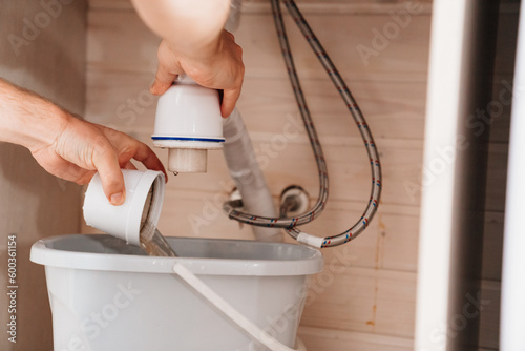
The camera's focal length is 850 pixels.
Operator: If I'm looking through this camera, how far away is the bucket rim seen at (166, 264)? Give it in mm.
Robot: 987 mm
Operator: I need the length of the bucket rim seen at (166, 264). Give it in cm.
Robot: 34.0 cm
